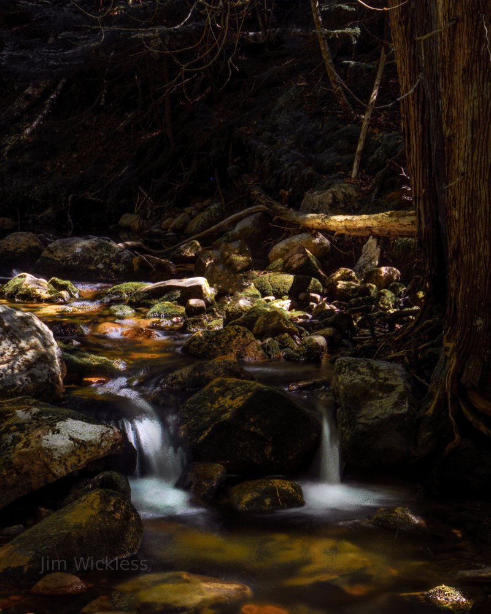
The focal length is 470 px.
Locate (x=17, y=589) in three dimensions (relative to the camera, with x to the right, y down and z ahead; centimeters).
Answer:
(-110, 136, 225)

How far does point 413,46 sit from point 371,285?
436 cm

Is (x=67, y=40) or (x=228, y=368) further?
(x=67, y=40)

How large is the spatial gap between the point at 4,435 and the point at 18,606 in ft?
4.35

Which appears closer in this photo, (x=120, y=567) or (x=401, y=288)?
(x=120, y=567)

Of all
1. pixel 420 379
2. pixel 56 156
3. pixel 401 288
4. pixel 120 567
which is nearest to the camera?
pixel 120 567

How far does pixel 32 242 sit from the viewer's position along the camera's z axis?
11516 mm

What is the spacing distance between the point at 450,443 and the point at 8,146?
18.5 m

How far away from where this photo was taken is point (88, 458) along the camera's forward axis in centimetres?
322

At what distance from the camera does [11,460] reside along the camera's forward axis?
3010 mm

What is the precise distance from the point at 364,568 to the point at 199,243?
910 centimetres

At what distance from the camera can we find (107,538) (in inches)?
103

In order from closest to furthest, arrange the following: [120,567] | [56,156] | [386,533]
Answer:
[120,567] → [386,533] → [56,156]

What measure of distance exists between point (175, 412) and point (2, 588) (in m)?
2.26

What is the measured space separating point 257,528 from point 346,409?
1331 mm

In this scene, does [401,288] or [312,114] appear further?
[312,114]

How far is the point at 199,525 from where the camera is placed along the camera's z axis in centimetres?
321

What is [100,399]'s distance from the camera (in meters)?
4.53

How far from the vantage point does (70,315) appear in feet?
26.3

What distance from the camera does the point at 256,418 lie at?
12.5ft

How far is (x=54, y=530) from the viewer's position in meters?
2.49

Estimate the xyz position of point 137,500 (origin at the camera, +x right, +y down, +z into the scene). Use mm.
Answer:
(-815, 1466, 3529)

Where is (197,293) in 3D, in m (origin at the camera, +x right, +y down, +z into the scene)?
(-0.86, -0.25, 8.36)
